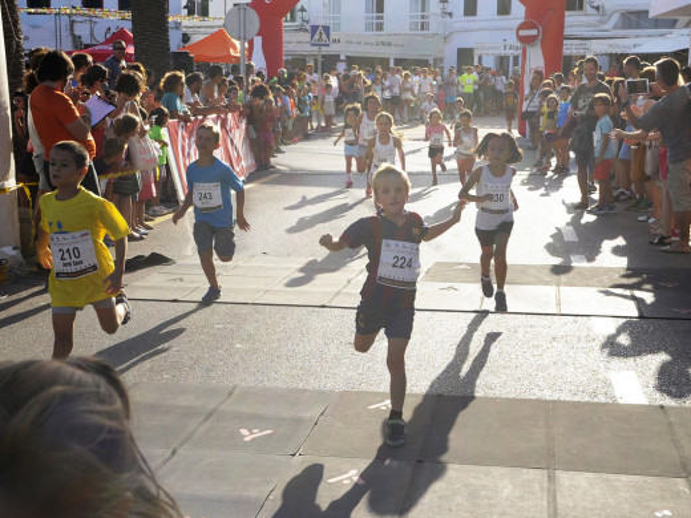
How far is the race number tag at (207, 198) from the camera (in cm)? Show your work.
Edges: (192, 196), (222, 196)
Physical span ≈ 25.9 cm
Span in pixels = 222 - 192 = 30 px
Focal length ≈ 960 px
Depth = focal length * physical span / span in pixels = 960 * 25.9 / 30 = 828.8 cm
